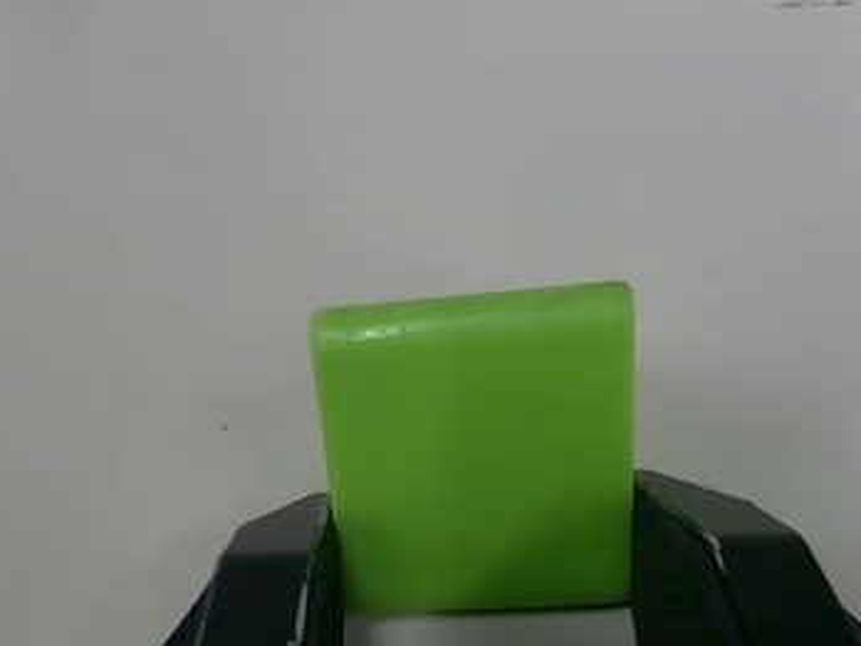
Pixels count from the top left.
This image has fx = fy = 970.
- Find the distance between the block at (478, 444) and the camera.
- roughly 8.9 centimeters
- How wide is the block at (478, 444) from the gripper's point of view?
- roughly 2.8 centimeters
